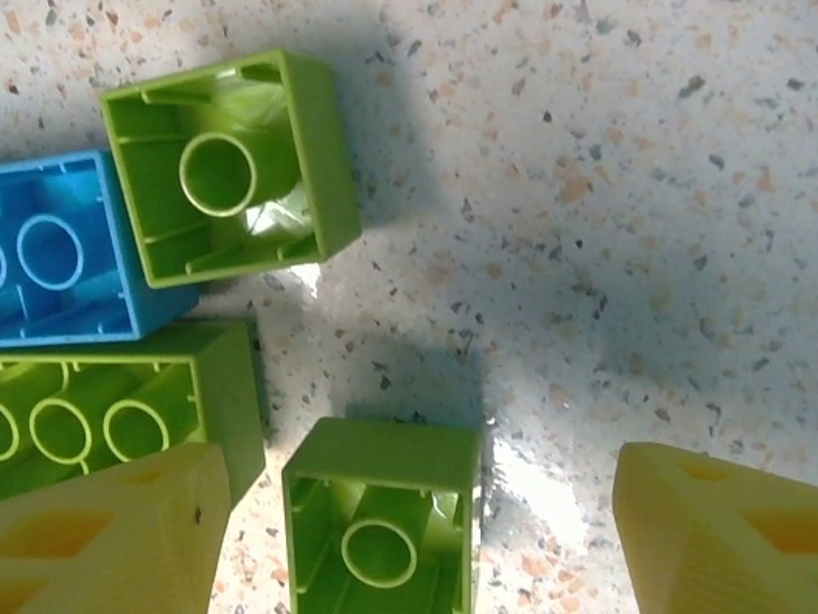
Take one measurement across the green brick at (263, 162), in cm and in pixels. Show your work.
Physical span ≈ 3.6 cm
Edges: (125, 195), (345, 144)
Span in pixels = √((345 - 125)² + (195 - 144)²) = 226 px
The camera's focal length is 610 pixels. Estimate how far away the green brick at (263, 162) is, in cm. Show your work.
Depth = focal length · physical span / span in pixels = 610 · 3.6 / 226 = 9.7 cm
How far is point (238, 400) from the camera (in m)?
0.12
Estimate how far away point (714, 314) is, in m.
0.10
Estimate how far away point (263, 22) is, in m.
0.11
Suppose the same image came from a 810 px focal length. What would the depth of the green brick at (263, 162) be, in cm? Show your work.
Depth = focal length · physical span / span in pixels = 810 · 3.6 / 226 = 12.9 cm
